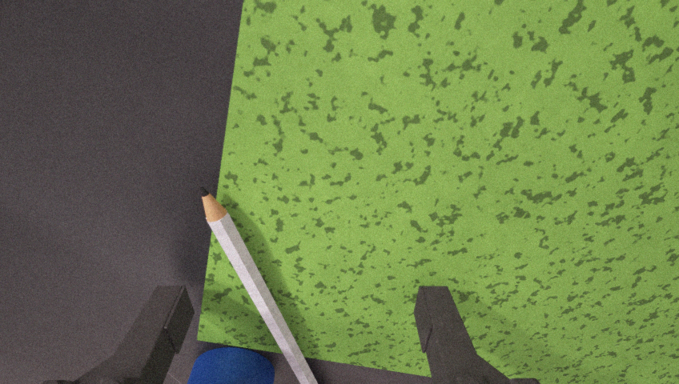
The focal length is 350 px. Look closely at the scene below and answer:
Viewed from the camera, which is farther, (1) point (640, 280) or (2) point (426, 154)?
(1) point (640, 280)

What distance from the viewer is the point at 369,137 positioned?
9.6 centimetres

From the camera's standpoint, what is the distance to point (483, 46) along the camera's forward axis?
84 mm

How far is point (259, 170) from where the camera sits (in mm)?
101

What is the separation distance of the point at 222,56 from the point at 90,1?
0.030 meters

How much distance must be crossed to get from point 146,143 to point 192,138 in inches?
0.52

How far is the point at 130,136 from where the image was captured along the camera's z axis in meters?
0.096

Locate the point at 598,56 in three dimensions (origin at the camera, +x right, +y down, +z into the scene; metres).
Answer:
(0.064, -0.033, 0.086)

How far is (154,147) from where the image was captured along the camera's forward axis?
0.098 meters

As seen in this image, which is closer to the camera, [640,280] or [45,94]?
[45,94]

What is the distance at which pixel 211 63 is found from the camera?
0.086m

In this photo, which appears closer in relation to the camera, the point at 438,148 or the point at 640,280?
the point at 438,148

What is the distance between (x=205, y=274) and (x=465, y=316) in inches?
3.98

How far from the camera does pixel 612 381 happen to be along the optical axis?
166 millimetres

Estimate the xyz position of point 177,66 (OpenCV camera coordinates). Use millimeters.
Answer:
(-40, -31, 86)

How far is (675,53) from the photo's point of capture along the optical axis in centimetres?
8.6

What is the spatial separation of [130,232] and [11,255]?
0.145ft
